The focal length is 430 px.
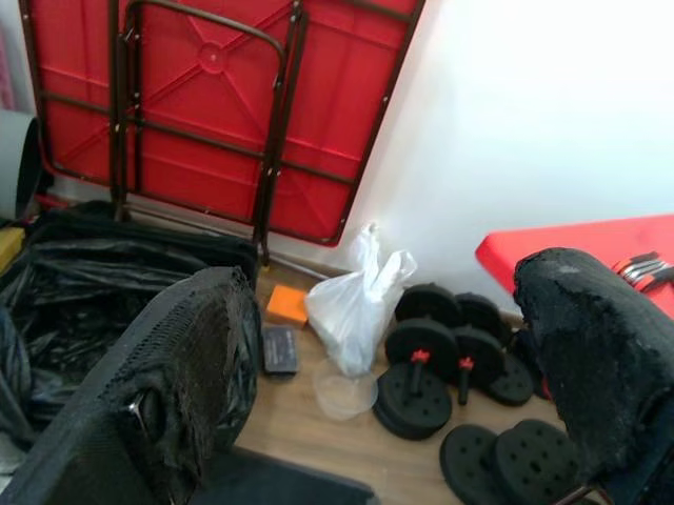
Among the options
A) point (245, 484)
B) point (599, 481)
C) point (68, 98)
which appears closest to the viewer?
point (599, 481)

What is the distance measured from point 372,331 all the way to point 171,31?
2.925ft

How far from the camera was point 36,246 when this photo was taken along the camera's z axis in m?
0.881

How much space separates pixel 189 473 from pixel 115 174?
1219mm

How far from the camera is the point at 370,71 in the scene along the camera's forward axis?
100.8 centimetres

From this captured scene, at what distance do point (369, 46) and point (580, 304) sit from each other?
3.347 feet

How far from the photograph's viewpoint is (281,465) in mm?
947

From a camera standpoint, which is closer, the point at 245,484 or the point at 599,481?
the point at 599,481

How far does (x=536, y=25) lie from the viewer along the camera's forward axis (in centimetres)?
99.2

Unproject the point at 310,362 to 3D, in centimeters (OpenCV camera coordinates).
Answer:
(-7.2, 32.5, 120.0)

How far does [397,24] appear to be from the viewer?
37.39 inches

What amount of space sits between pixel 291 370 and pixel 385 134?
26.79 inches

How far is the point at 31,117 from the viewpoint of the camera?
106.4 cm

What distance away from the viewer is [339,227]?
1255 millimetres

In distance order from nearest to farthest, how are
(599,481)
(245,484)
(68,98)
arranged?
(599,481)
(245,484)
(68,98)

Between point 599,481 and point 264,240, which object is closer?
point 599,481

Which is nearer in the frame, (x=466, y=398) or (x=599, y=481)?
(x=599, y=481)

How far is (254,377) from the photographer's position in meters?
0.862

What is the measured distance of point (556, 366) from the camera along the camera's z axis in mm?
84

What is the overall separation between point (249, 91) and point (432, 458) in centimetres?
101.6

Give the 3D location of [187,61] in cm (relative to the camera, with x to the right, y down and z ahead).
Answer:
(-35.3, -44.2, 102.0)

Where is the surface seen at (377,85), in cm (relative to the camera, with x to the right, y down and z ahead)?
(10.0, -38.6, 102.6)

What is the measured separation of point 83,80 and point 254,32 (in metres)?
0.466
